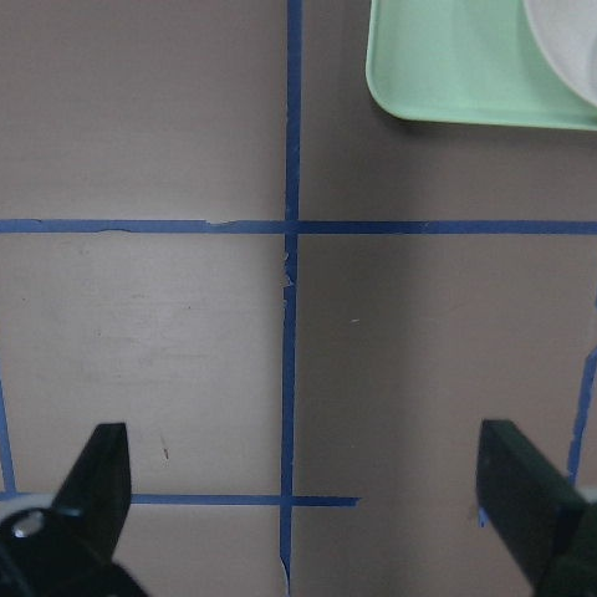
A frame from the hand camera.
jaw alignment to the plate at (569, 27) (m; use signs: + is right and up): 0.190, 0.168
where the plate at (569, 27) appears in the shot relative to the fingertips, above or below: above
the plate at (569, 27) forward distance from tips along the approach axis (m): 0.275
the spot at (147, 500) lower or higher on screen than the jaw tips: lower
